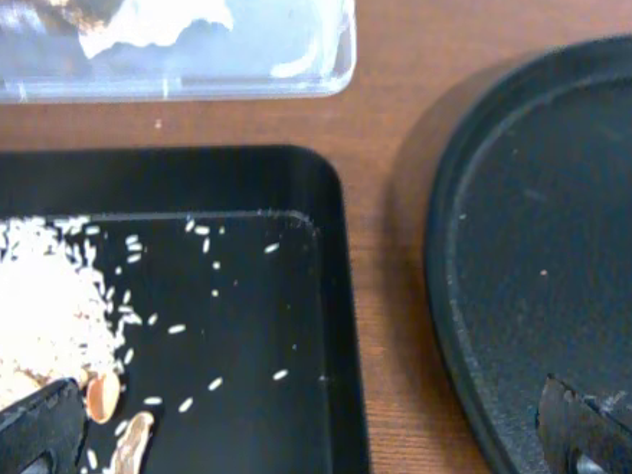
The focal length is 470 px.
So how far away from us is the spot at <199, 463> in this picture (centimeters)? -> Maybe 18.1 centimeters.
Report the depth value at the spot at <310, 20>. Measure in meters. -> About 0.318 meters.
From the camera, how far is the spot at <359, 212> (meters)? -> Close to 0.246 meters.
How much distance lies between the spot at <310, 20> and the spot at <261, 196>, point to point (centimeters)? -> About 15.5 centimeters.
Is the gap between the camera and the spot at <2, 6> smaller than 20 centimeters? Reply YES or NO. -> NO.
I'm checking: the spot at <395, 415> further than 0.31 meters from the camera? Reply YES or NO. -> NO.
